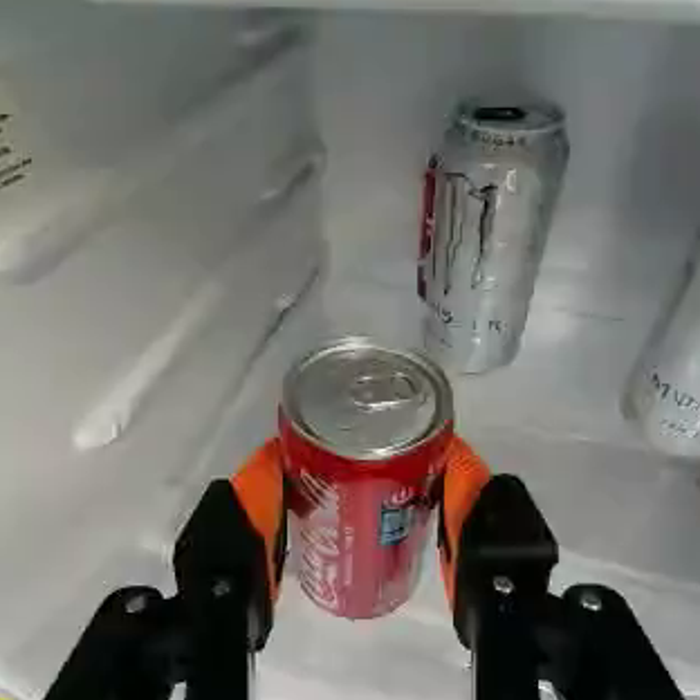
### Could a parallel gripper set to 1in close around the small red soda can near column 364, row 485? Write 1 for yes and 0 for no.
0

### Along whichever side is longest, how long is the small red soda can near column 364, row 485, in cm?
10.1

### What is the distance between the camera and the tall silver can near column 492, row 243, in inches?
10.9

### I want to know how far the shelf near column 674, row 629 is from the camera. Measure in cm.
37.9

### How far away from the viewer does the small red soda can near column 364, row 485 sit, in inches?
5.8

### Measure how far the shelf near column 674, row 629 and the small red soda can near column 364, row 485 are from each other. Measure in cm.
35.5

